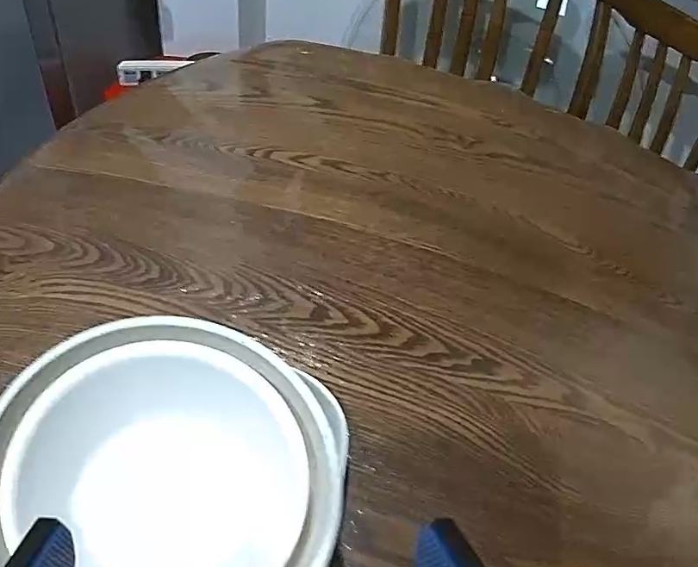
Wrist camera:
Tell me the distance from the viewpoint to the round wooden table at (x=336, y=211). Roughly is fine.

0.38 metres

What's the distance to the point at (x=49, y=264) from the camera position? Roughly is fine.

0.31 metres

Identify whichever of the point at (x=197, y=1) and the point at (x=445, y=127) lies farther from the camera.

the point at (x=197, y=1)

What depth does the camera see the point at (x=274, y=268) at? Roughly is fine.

0.33 metres

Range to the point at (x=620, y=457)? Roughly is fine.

0.28 metres

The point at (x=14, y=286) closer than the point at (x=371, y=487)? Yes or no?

no

